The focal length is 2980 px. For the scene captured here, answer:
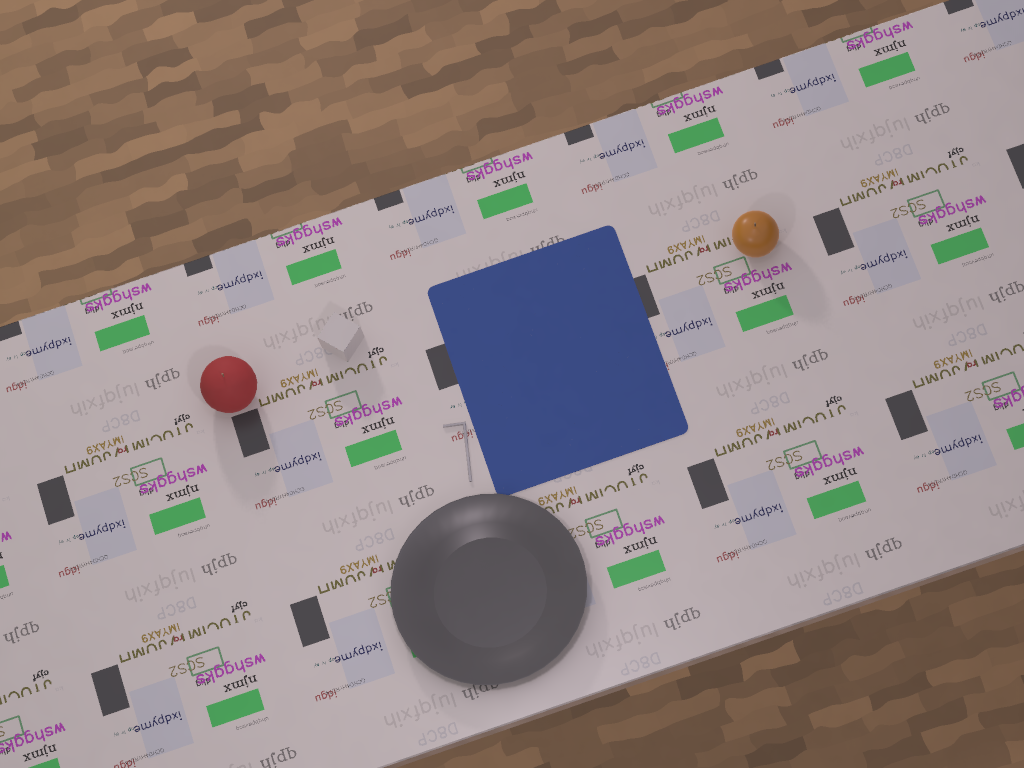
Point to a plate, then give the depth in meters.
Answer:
(488, 589), 4.016 meters

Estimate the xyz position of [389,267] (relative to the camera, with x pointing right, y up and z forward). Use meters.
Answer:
(-0.172, 0.164, 4.186)

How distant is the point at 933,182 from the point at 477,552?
820 mm

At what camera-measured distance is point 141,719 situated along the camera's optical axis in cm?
401.0

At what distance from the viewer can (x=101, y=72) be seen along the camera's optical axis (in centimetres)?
531.4

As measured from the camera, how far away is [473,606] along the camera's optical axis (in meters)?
4.01

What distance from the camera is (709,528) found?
158.11 inches

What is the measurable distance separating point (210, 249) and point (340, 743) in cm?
143.6

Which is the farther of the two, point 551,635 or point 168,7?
point 168,7

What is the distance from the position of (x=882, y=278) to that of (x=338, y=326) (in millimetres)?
754

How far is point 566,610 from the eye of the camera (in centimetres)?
398.4

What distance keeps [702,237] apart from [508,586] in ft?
1.86

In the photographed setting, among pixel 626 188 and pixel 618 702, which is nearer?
pixel 626 188

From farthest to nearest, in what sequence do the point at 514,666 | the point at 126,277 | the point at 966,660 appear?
the point at 126,277
the point at 966,660
the point at 514,666

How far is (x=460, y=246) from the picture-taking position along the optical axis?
4.18 meters

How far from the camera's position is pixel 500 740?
484.9 centimetres

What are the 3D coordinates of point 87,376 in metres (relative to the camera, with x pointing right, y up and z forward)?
(-0.596, 0.011, 4.179)

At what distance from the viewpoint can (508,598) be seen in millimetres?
4009
